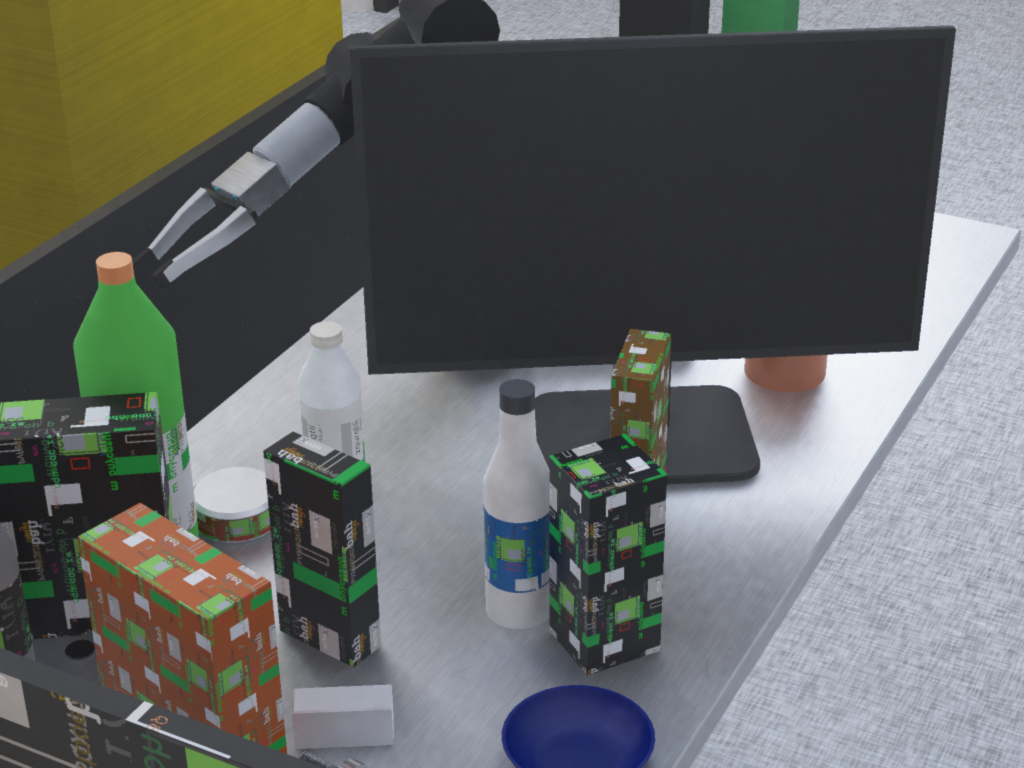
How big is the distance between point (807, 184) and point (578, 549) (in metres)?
0.45

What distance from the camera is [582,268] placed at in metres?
1.84

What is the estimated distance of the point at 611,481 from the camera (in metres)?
1.56

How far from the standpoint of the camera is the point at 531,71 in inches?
68.11

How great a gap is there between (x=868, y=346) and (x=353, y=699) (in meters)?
0.67

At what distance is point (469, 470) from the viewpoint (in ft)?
6.25

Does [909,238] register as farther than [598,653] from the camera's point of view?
Yes

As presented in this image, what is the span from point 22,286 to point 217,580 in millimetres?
710

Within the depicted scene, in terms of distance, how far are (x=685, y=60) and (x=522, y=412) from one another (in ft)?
1.24

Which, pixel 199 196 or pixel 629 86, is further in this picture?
pixel 199 196

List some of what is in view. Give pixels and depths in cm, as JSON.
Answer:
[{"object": "box", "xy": [606, 552], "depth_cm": 157.6}]

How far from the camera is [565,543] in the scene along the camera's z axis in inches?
63.23

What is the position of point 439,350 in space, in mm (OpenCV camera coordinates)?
(-71, -33, 1875)

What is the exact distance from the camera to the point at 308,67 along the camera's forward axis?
328.6 centimetres

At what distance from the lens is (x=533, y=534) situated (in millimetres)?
1641

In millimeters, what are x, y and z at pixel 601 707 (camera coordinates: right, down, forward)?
(74, 267, 1577)

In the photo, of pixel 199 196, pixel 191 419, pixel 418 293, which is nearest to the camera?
pixel 418 293

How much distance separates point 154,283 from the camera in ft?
7.28
